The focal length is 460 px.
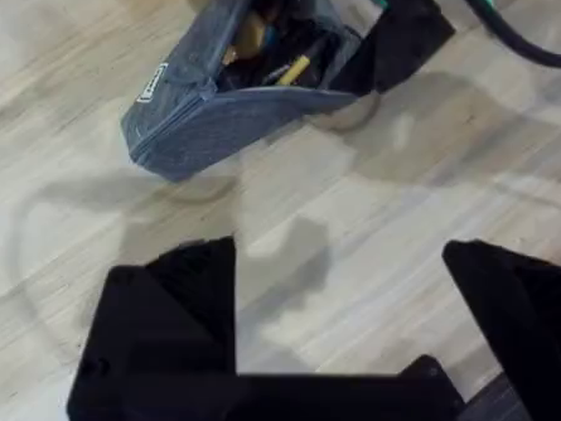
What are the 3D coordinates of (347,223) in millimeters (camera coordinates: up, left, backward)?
(-13, -65, -463)

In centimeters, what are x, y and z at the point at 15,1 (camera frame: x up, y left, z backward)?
(18.3, 23.1, -38.3)

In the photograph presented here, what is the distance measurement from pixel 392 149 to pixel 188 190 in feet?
0.69

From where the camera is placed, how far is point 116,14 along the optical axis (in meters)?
0.41

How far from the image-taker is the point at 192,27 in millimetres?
364

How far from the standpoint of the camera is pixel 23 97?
0.38 meters

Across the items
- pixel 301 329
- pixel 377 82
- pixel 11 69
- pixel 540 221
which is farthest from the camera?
pixel 540 221

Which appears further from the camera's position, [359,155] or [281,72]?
[359,155]

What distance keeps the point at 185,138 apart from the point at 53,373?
239 millimetres

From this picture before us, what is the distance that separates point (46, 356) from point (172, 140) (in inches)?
8.74

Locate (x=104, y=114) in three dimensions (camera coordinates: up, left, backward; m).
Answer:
(0.087, 0.159, -0.402)

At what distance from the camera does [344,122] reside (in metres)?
0.46

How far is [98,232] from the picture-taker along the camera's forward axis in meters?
0.40

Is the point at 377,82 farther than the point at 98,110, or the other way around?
the point at 98,110

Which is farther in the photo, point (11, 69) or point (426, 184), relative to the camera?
point (426, 184)

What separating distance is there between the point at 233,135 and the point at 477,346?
33.7 centimetres

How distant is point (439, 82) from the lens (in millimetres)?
493

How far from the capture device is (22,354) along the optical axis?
0.38 metres

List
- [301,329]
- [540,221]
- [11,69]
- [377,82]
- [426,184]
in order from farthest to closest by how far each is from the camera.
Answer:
1. [540,221]
2. [426,184]
3. [301,329]
4. [11,69]
5. [377,82]

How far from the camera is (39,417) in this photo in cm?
38.3

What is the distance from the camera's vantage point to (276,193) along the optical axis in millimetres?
444

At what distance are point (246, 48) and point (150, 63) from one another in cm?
8.9

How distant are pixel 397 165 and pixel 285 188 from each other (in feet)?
0.39
